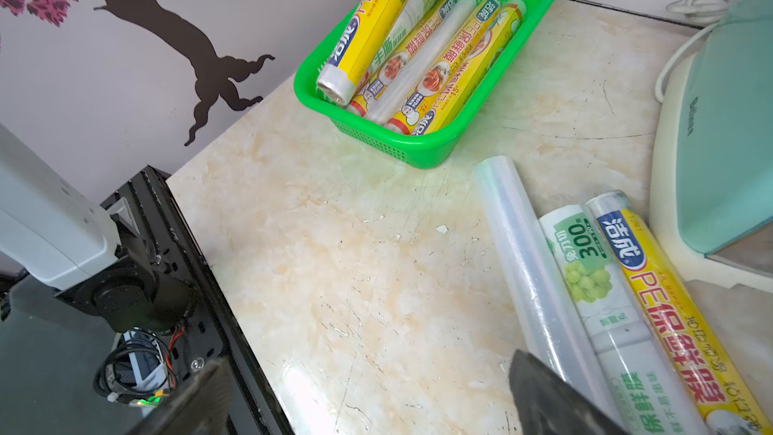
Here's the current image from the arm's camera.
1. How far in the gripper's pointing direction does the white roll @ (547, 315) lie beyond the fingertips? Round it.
Approx. 13 centimetres.
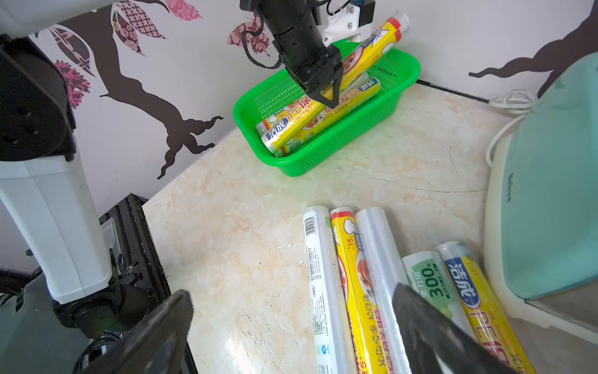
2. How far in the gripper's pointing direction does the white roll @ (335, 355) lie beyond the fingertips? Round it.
Approx. 7 centimetres.
